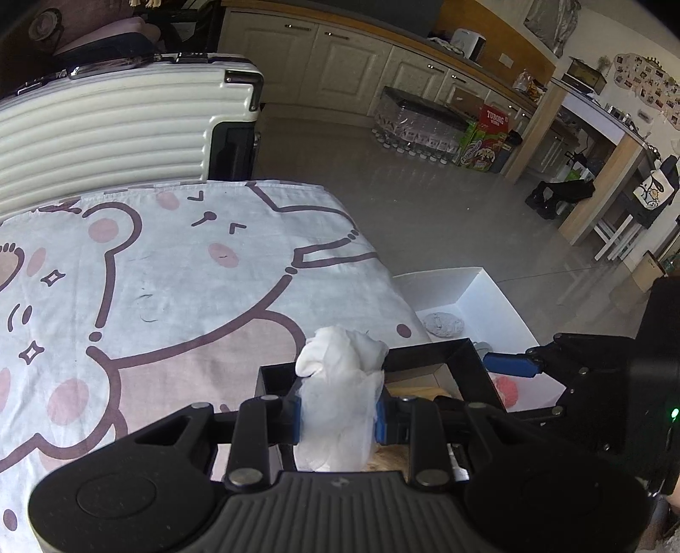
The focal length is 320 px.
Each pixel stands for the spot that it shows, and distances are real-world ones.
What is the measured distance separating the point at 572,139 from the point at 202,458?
2.99 m

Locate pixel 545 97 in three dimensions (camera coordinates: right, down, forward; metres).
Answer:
(1.164, -1.202, 1.196)

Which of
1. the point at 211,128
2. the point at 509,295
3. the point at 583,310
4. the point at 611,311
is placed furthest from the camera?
the point at 611,311

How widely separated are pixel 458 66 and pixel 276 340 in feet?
5.37

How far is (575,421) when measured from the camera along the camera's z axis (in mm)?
132

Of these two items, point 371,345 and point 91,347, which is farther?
point 91,347

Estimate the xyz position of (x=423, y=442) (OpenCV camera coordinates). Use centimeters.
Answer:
(2.2, 3.4, 7.5)

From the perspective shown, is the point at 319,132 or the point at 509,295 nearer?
the point at 509,295

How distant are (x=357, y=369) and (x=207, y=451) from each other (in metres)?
0.07

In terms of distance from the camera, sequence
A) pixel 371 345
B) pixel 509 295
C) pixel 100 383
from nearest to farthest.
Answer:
pixel 371 345 < pixel 100 383 < pixel 509 295

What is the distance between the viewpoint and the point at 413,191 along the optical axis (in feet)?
3.35

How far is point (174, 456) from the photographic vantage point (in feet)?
0.20

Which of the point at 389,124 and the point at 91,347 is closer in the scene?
the point at 91,347

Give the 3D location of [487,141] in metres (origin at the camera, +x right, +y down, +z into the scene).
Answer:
(0.758, -0.859, 1.320)

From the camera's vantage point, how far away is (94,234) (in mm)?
308

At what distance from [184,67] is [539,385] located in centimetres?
78.7

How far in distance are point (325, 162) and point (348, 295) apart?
77.3 cm

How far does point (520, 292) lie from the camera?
831mm

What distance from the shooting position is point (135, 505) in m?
0.04

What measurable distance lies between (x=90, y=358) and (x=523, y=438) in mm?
321

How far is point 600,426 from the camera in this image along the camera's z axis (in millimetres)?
118

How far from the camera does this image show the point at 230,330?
294 mm

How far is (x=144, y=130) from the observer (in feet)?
1.05
